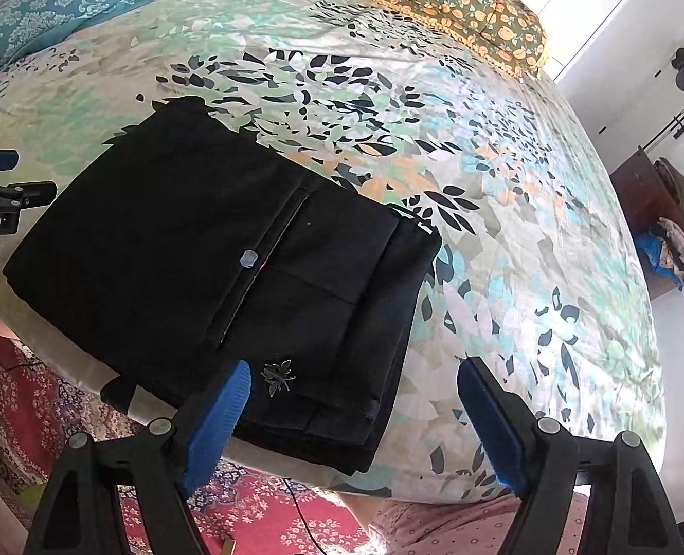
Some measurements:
[request] Depth reading at the leaf-print bedspread near column 526, row 211 in centimetres?
[reply] 43.3
[request] Find the depth of the folded black pants near column 223, row 273. Use centimetres.
[reply] 19.1
[request] How far from the folded black pants near column 223, row 273 is the leaf-print bedspread near column 526, row 211 in centimetres?
[reply] 45.0
[request] How far is the spot at column 189, row 318 from the spot at column 540, row 487 in centimetres?
[reply] 18.7
[request] Work out how far the spot at column 189, row 318 is from the camera's viewpoint. Use centimetres.
[reply] 17.5
